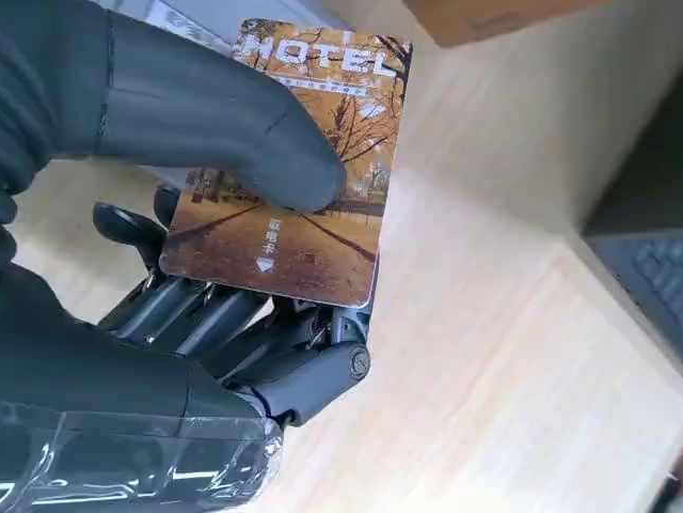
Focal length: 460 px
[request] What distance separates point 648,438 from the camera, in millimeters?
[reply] 397 mm.
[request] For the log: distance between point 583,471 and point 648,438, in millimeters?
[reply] 81 mm.
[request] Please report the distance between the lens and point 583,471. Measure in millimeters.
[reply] 364 mm.
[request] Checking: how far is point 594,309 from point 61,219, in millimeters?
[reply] 328 mm.
